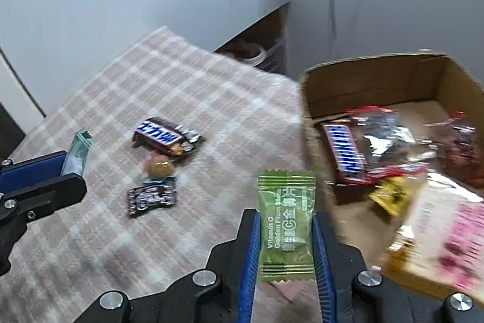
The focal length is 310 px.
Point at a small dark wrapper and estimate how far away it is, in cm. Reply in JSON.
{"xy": [151, 201], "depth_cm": 24.9}
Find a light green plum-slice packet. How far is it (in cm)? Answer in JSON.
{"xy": [287, 231], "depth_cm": 12.6}
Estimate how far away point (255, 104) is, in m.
0.322
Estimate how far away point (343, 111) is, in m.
0.302
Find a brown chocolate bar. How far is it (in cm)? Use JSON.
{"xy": [167, 135], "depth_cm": 28.3}
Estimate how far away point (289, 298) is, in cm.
20.0
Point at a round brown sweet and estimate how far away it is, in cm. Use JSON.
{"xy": [160, 167], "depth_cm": 26.4}
